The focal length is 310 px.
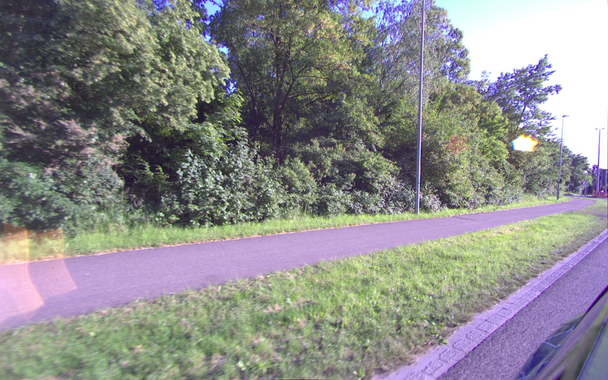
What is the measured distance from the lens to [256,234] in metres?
8.32

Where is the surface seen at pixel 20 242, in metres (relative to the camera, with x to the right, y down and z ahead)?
(-5.45, 1.05, 6.13)

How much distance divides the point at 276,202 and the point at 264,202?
529 mm

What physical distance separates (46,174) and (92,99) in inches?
91.4

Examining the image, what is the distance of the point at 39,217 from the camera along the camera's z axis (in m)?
6.47

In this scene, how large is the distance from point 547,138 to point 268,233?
42.6m

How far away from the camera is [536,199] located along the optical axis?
31084mm

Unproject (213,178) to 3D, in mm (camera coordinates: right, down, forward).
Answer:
(-2480, -226, 9063)

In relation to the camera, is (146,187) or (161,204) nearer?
(161,204)

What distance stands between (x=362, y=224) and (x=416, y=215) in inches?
150

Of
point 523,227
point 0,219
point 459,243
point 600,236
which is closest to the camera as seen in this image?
point 0,219

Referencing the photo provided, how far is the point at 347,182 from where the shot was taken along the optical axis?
12.6m

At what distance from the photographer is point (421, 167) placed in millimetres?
16385

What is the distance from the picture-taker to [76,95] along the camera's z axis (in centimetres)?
795

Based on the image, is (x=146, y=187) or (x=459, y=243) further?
(x=146, y=187)

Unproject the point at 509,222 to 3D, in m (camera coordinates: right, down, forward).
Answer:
(9.19, 1.52, 13.79)

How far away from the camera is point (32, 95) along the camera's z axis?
6815 mm

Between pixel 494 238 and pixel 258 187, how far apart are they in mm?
7542

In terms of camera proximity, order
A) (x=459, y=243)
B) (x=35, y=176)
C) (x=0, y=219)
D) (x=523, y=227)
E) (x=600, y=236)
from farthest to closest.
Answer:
(x=523, y=227), (x=600, y=236), (x=459, y=243), (x=35, y=176), (x=0, y=219)

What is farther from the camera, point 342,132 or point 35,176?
point 342,132

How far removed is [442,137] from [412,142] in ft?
9.46

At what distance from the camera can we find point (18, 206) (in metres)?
6.91

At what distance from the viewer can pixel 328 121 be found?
1580 centimetres
